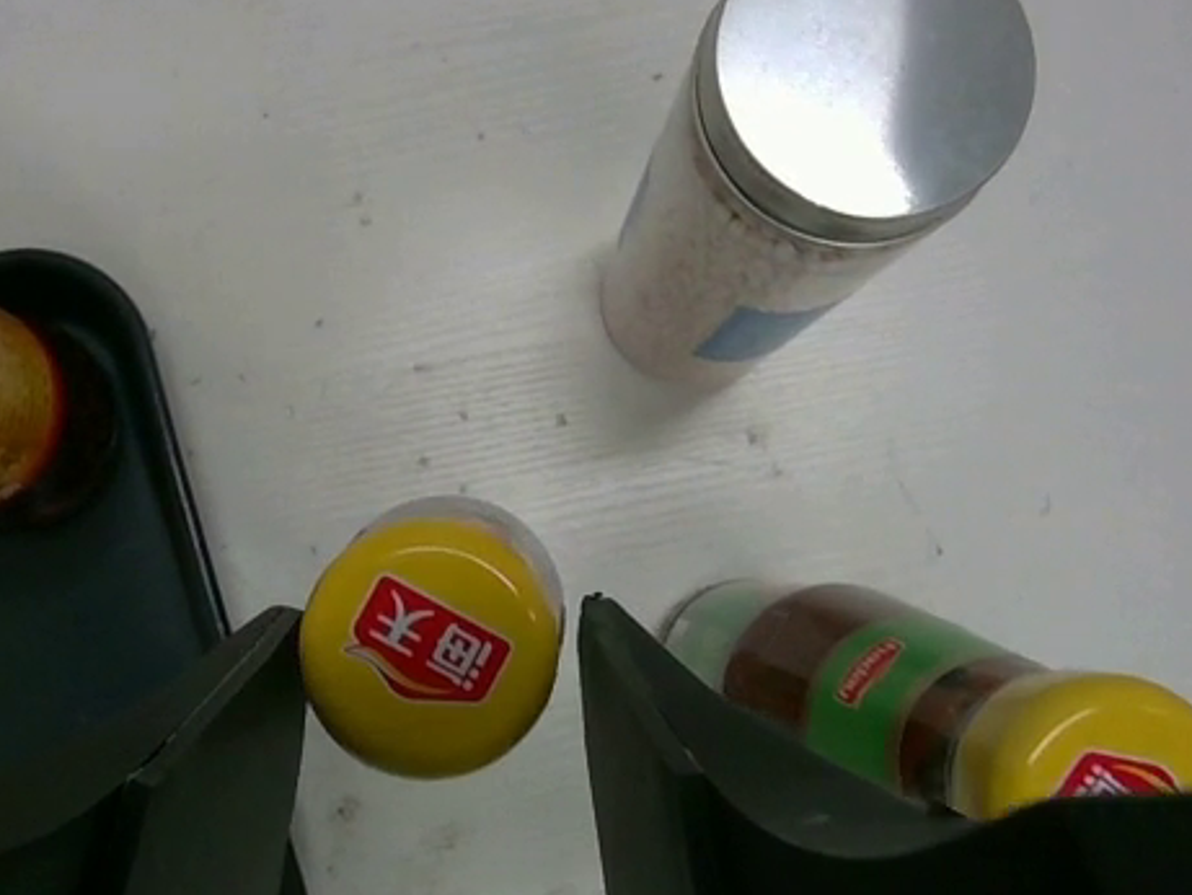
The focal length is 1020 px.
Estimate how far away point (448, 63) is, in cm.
33.0
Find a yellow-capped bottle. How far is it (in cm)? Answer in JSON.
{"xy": [433, 622], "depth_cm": 13.0}
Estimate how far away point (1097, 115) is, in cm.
33.1
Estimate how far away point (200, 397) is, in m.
0.32
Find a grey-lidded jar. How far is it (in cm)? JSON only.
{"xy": [859, 86], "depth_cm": 17.6}
